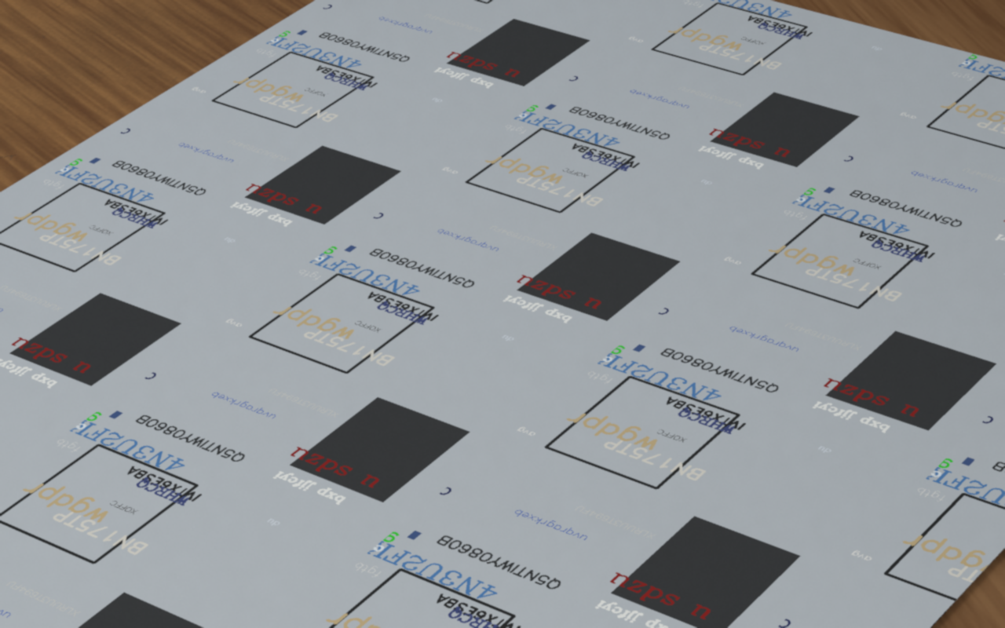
The distance between the lens and the spot at pixel <486, 329> is 50.5 cm.
The range from the camera to the spot at pixel <475, 282> is 51.8 cm.
The camera sees the spot at pixel <973, 227> at a depth of 52.6 cm.
Between the spot at pixel <705, 284> and the spot at pixel <645, 591>, the nearer to the camera turns out to be the spot at pixel <645, 591>.
The depth of the spot at pixel <399, 496> is 46.5 cm.
The depth of the spot at pixel <382, 235> is 53.4 cm.
